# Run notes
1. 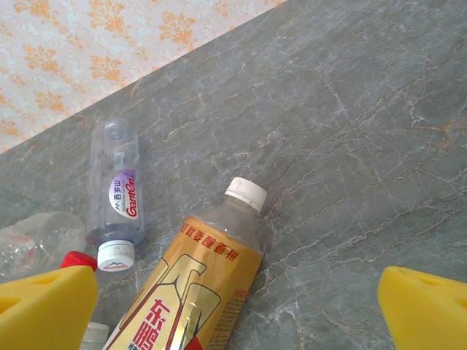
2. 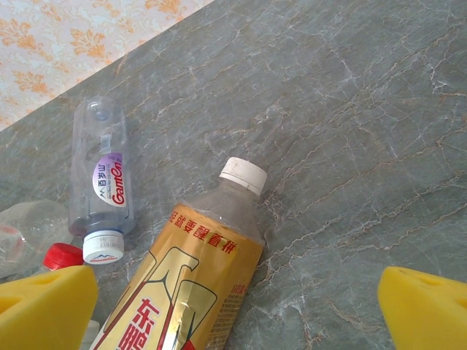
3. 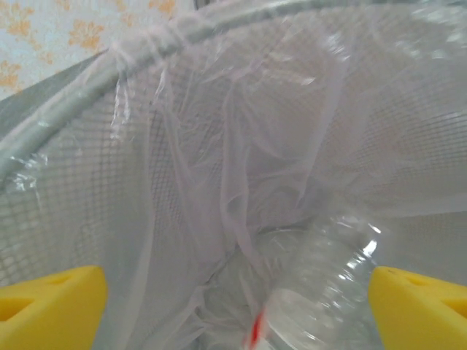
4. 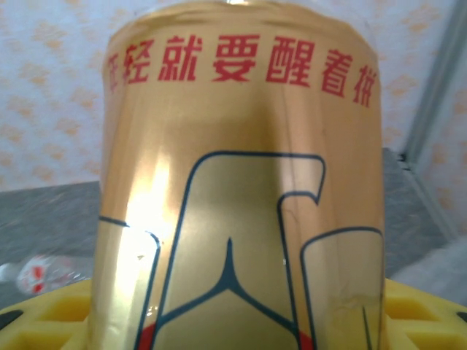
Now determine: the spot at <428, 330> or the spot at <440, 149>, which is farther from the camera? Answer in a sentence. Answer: The spot at <440, 149> sits farther back.
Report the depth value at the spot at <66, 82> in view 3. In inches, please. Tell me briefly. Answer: Close to 18in.
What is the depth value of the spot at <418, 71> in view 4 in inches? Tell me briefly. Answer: About 21in.
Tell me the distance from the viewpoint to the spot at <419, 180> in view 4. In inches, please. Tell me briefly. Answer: 25in.
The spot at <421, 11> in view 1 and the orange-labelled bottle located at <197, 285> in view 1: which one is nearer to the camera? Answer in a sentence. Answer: That would be the orange-labelled bottle located at <197, 285> in view 1.
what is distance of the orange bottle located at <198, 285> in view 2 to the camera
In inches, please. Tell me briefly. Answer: Somewhere near 6in.
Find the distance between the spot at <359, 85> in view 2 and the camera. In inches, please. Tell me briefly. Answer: 9in.
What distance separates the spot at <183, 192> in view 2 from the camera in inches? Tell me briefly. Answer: Estimated at 10in.
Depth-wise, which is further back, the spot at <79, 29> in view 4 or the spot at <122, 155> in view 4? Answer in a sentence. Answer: The spot at <79, 29> in view 4 is farther.
